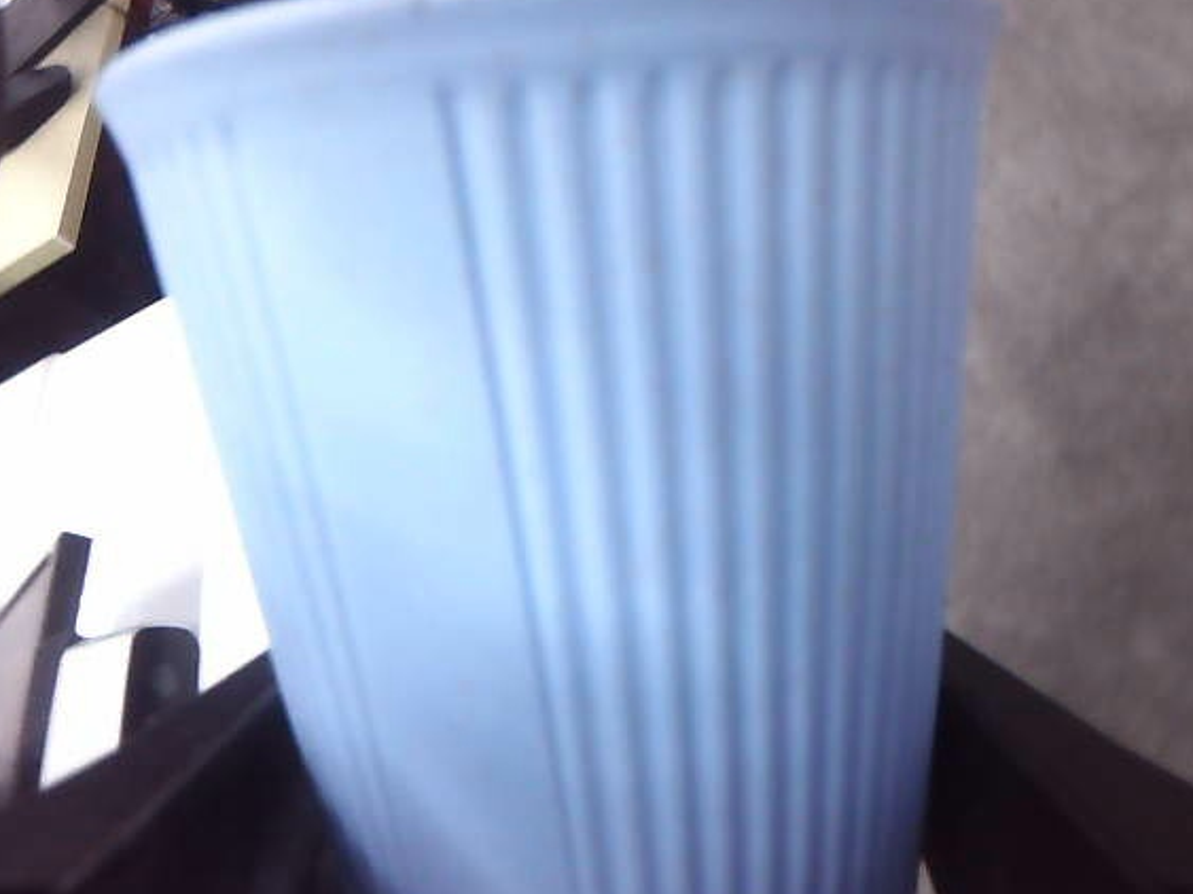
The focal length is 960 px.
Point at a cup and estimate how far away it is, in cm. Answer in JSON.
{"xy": [562, 261], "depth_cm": 6.1}
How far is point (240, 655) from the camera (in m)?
0.36
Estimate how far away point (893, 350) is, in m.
0.07
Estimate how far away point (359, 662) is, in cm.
7.7
